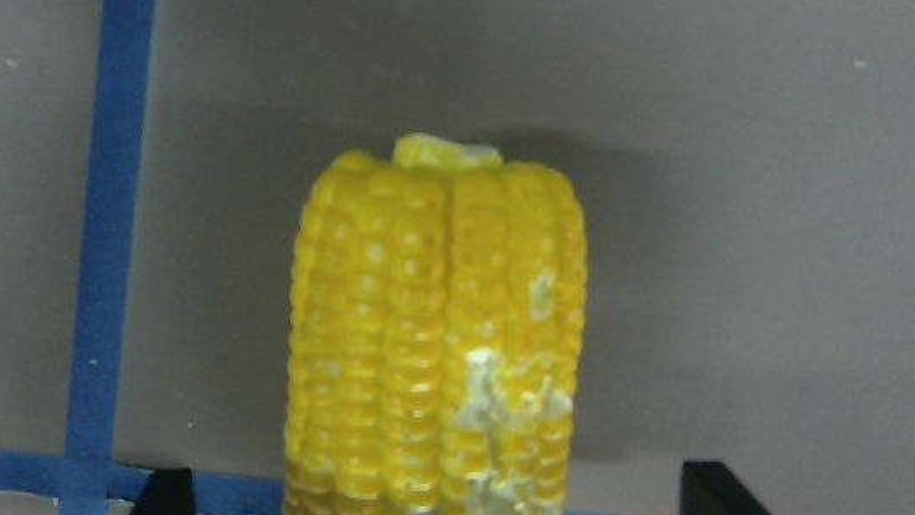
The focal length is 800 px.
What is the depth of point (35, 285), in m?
0.166
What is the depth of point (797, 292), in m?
0.172
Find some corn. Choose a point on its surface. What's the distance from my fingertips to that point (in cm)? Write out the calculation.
Where the fingertips would meet: pixel (432, 482), depth ≈ 16.0 cm
Corn: pixel (440, 296), depth ≈ 12.2 cm
Ahead = object depth - fingertip depth = 12.2 - 16.0 = -3.8 cm
Right of the fingertips ≈ -0.2 cm
Down from the fingertips ≈ -4.2 cm
Straight-line distance = sqrt(ahead^2 + right^2 + down^2) = sqrt((-3.8)^2 + (-0.2)^2 + (-4.2)^2) = 5.7 cm
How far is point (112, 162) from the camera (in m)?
0.162
